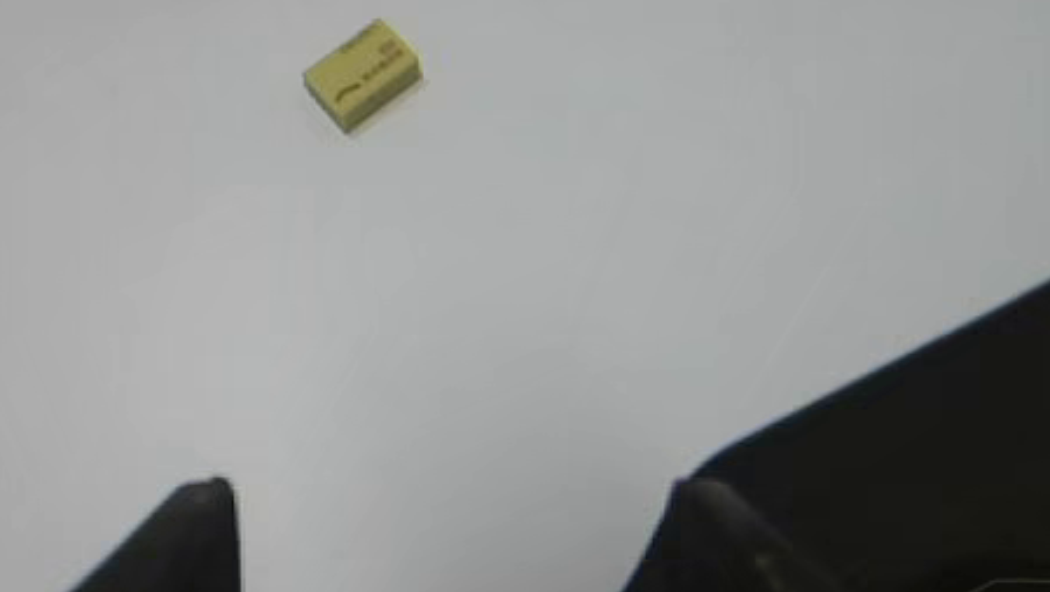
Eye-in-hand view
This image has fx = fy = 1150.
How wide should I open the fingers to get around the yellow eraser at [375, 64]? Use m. About 0.032 metres.
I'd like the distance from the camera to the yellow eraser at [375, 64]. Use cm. About 35.8 centimetres.
